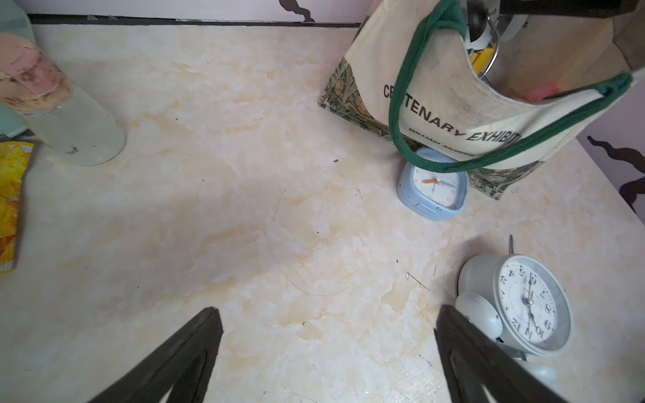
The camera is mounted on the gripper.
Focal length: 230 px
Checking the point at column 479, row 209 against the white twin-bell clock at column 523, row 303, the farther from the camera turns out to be the point at column 479, row 209.
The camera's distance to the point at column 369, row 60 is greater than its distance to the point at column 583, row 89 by 7.2 cm.
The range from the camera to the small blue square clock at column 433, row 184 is 33.0 cm.
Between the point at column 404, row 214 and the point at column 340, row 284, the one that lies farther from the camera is the point at column 404, row 214.
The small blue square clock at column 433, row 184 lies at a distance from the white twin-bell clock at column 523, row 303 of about 17.0 cm.
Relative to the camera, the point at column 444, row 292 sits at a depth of 29.9 cm.
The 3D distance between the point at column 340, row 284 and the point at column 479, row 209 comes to 26.4 cm.
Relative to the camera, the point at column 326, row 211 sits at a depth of 30.6 cm.
